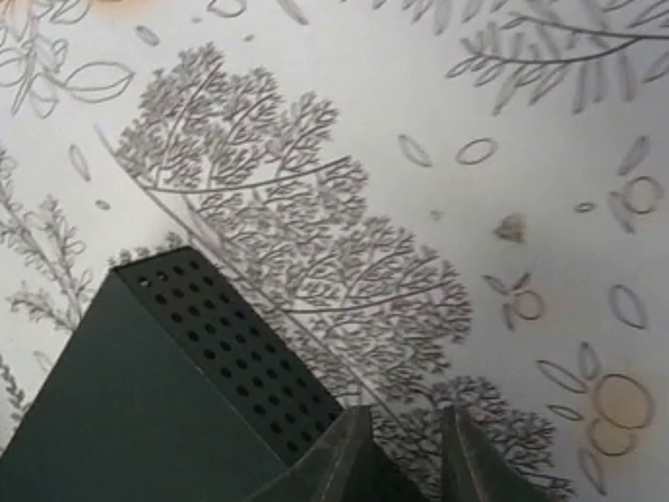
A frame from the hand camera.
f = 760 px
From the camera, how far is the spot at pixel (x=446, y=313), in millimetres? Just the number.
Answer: 147
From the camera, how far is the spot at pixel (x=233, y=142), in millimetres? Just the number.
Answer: 164
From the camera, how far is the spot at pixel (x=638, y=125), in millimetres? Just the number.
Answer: 122
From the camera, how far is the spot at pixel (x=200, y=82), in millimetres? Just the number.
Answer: 166
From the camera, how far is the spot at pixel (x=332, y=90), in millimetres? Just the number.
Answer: 150
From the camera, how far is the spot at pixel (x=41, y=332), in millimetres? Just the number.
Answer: 210
